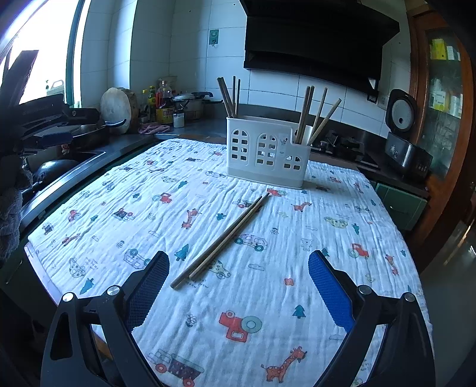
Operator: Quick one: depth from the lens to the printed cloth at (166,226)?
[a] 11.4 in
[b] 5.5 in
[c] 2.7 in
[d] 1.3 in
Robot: [a]
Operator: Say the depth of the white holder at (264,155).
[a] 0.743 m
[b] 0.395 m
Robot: [b]
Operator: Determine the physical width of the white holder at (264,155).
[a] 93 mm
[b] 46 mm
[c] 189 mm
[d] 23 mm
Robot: [c]
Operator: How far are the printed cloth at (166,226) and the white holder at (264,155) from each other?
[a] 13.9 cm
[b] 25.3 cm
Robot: [b]
